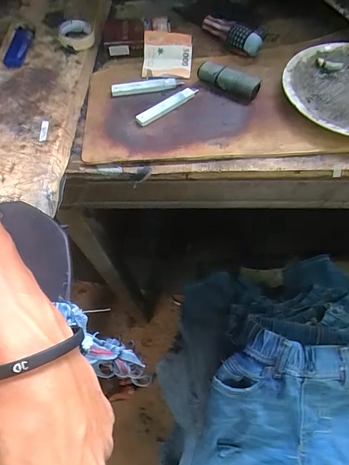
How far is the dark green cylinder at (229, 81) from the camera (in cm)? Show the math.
Endpoints: (198, 68), (258, 92)
Real size ≈ 8.2 cm
Size in pixels = √((258 − 198)² + (92 − 68)²) = 65 px
Focal length ≈ 320 px
Distance = focal length × real size / size in pixels = 320 × 8.2 / 65 = 40.4 cm
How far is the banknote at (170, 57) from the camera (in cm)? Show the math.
Endpoints: (143, 54), (192, 54)
Real size ≈ 6.6 cm
Size in pixels = 192 − 143 = 49 px
Distance = focal length × real size / size in pixels = 320 × 6.6 / 49 = 43.1 cm
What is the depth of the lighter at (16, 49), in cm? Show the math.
Endpoints: (27, 26), (9, 68)
Real size ≈ 6.4 cm
Size in pixels = √((27 − 9)² + (68 − 26)²) = 46 px
Distance = focal length × real size / size in pixels = 320 × 6.4 / 46 = 44.5 cm
